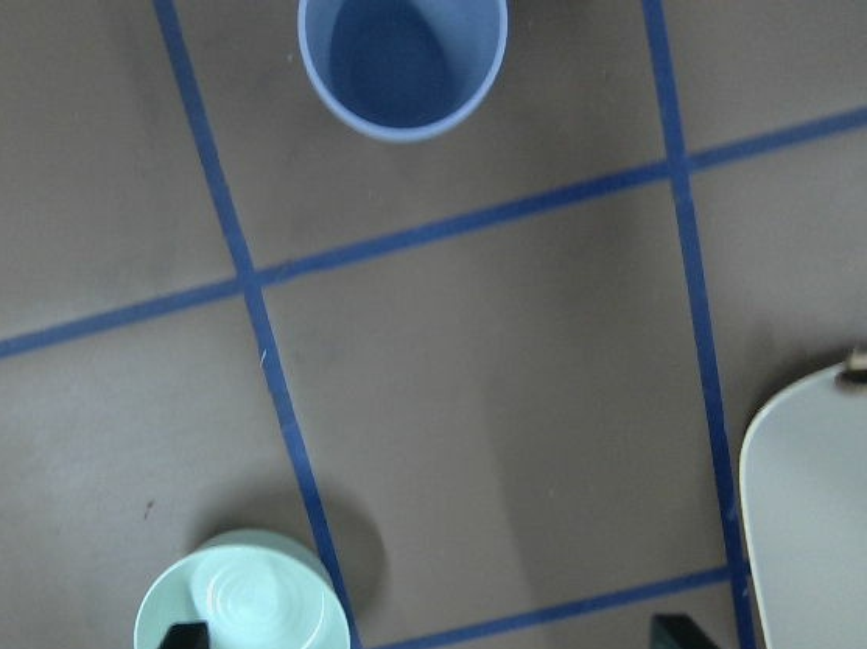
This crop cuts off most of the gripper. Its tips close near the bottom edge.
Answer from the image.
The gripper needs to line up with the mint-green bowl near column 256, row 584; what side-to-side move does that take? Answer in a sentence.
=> The sideways correction needed to align the end effector with the mint-green bowl near column 256, row 584 is 8 cm left.
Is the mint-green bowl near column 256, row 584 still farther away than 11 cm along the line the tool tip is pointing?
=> yes
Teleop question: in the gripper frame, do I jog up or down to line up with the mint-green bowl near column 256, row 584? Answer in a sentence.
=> In the end effector's frame, the vertical direction toward the mint-green bowl near column 256, row 584 is down.
